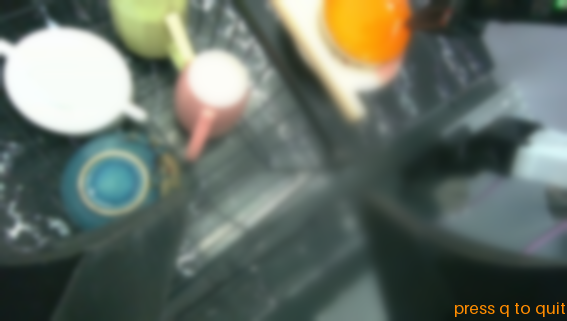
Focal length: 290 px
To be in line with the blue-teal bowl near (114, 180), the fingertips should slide six inches to the left.
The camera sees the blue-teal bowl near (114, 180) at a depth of eleven inches.
